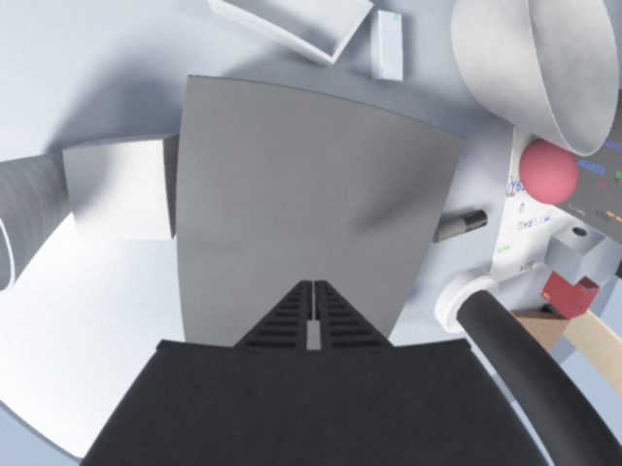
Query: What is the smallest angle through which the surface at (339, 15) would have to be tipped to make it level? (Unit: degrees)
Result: 0
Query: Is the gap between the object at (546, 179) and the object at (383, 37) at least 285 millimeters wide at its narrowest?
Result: No.
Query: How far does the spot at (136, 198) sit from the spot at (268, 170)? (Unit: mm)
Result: 88
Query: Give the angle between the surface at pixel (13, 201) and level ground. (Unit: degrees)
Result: 83
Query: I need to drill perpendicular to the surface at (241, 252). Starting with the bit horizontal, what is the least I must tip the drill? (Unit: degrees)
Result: 90
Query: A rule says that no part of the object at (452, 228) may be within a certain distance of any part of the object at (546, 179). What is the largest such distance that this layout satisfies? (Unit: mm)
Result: 54
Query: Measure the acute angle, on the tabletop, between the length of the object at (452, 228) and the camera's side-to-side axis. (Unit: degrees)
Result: 12
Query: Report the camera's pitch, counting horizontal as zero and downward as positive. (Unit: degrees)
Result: 62
